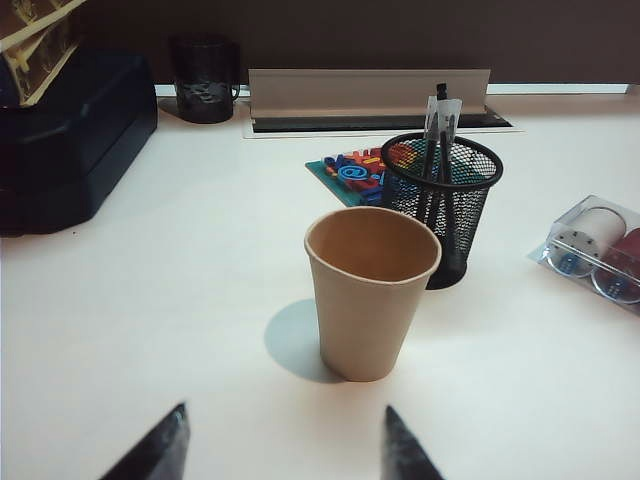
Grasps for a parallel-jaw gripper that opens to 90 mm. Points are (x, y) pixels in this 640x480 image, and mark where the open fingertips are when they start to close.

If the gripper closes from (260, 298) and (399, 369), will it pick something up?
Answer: No

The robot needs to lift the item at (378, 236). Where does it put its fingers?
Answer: [[294, 270], [442, 292]]

